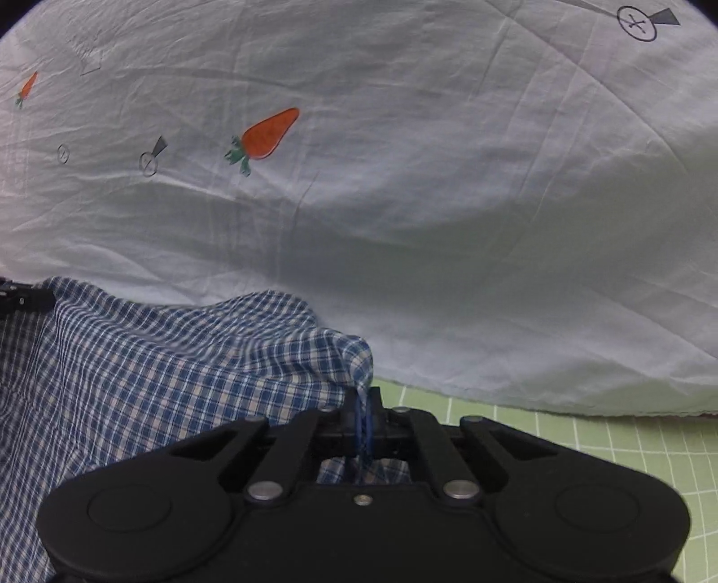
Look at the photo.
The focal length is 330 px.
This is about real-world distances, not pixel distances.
the spot at pixel x=497, y=150 distance from the spot at pixel x=626, y=367	18.7 cm
depth to the spot at pixel x=79, y=276	34.5 cm
relative depth the spot at pixel x=409, y=245 wrt the spot at pixel x=548, y=90	8.7 cm
the spot at pixel x=404, y=448 range from camera	9.2 cm
